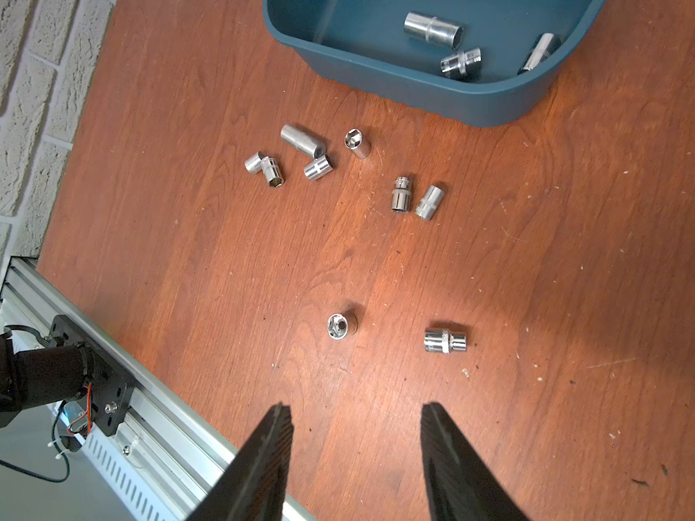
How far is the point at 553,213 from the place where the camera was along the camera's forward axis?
0.638ft

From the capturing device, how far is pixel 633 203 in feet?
0.577

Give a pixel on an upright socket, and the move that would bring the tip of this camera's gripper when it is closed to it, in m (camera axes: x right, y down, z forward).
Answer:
[342,324], offset (-0.009, 0.000, 0.149)

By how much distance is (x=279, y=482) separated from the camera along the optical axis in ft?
0.281

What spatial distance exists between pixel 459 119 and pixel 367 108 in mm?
87

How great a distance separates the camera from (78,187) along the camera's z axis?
48.2cm

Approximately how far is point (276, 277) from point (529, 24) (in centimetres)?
28.6

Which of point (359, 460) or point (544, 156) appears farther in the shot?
point (359, 460)

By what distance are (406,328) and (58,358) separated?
42.0 centimetres

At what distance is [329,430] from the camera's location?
251mm

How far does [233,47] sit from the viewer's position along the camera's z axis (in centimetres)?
35.5

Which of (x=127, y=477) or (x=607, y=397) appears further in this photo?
(x=127, y=477)

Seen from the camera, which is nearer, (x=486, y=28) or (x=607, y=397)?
(x=607, y=397)

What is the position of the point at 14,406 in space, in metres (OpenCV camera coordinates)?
(-0.350, 0.144, 0.325)

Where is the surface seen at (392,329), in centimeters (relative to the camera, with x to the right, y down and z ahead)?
(3.6, 5.2, 23.6)

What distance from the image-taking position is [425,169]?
23.7 centimetres

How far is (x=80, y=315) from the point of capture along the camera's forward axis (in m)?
0.439

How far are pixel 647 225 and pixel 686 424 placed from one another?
0.108 m
